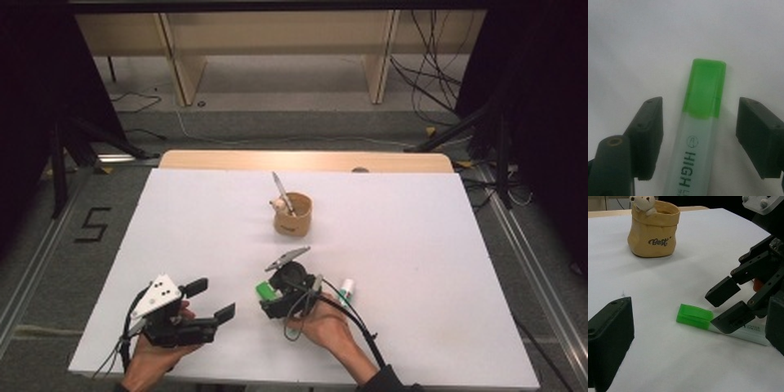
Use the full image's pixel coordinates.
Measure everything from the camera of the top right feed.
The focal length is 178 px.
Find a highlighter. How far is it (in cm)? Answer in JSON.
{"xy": [704, 87], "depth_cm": 11.2}
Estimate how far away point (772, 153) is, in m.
0.069
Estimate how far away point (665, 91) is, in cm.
13.0
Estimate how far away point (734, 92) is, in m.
0.123
